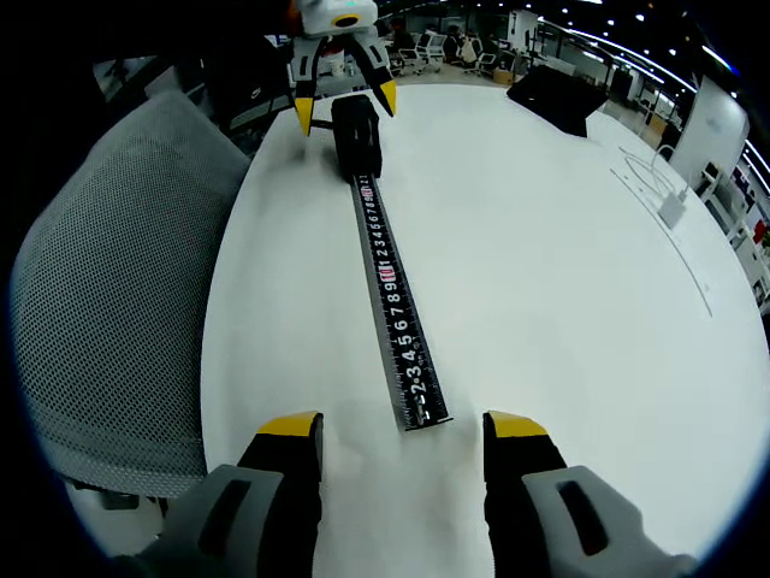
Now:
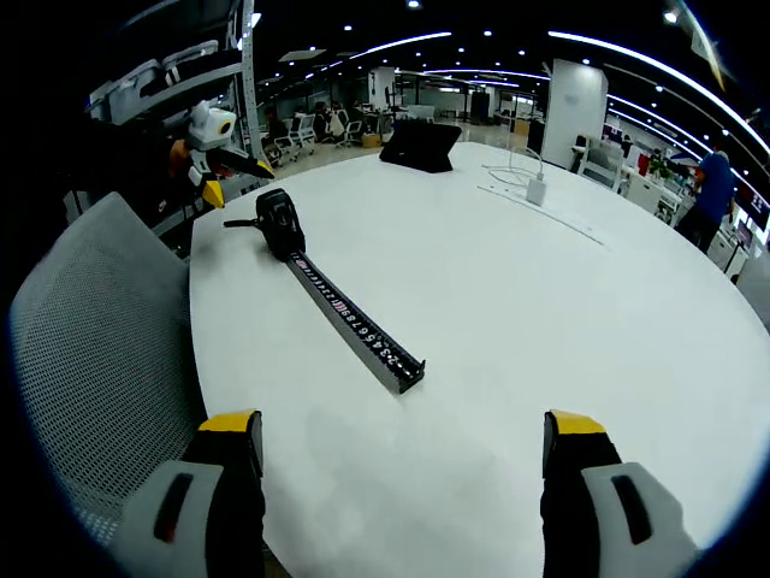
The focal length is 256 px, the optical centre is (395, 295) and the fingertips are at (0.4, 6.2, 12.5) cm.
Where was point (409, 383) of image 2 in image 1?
[421, 426]
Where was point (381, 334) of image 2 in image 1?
[421, 341]
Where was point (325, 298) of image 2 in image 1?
[374, 254]
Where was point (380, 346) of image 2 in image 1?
[412, 359]
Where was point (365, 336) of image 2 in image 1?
[399, 335]
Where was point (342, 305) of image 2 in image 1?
[391, 272]
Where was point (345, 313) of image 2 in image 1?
[390, 287]
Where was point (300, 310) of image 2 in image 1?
[344, 251]
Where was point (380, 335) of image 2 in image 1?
[419, 342]
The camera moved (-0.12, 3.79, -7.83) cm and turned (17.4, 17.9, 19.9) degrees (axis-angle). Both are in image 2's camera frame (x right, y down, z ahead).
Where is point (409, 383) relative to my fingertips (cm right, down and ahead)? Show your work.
Same point in image 1: (421, 426)
Lens distortion: small
Without the rotation = (421, 426) rotated by (-17.4, -17.9, -19.9) degrees = (407, 535)
Disparity in y = 535 - 383 = 152 px
Pixels from centre = 535 - 295 = 240 px
Depth = (focal length · move down - pixels from centre · move ahead) / disparity = (256 · 3.79 - 240 · (-7.83)) / 152 = (970.24 - (-1879.2)) / 152 = 2849.44 / 152 = 18.7 cm
Right of the camera ≈ 1.1 cm
Down from the camera ≈ 6.7 cm
From the fingertips = (right, down, depth) - fingertips = (1.1, 6.7, 18.7) - (0.4, 6.2, 12.5) = (0.7, 0.5, 6.2) cm
Between the fingers? no
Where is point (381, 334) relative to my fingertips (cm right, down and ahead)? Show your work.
Same point in image 1: (421, 341)
Lens distortion: small
Without the rotation = (421, 341) rotated by (-17.4, -17.9, -19.9) degrees = (370, 430)
Disparity in y = 430 - 334 = 96 px
Pixels from centre = 430 - 295 = 135 px
Depth = (focal length · move down - pixels from centre · move ahead) / disparity = (256 · 3.79 - 135 · (-7.83)) / 96 = (970.24 - (-1057.05)) / 96 = 2027.29 / 96 = 21.1 cm
Right of the camera = (x - centre x) · depth / focal length = (381 - 395) · 21.1 / 256 = -1.2 cm
Down from the camera = (y - centre y) · depth / focal length = (334 - 295) · 21.1 / 256 = 3.2 cm
From the fingertips = (right, down, depth) - fingertips = (-1.2, 3.2, 21.1) - (0.4, 6.2, 12.5) = (-1.6, -3.0, 8.6) cm
Between the fingers? no
